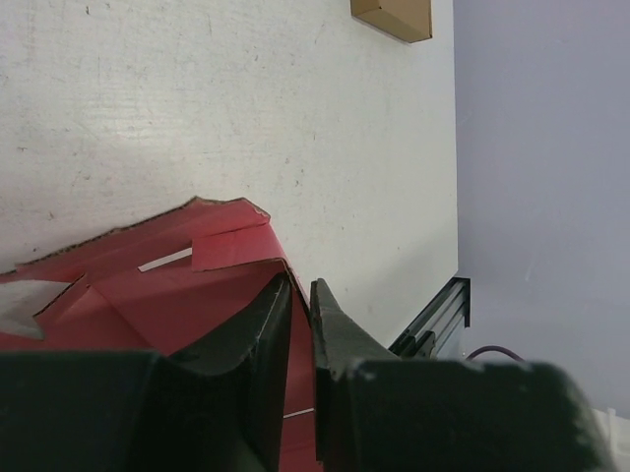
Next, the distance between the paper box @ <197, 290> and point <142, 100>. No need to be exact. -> About 9 centimetres
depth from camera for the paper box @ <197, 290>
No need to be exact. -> About 15 centimetres
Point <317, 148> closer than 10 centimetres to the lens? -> No
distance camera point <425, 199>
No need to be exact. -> About 50 centimetres
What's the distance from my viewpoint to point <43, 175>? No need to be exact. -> About 14 centimetres
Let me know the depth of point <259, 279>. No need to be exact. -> About 15 centimetres
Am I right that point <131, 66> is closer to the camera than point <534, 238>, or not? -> Yes
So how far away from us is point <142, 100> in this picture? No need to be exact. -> About 17 centimetres
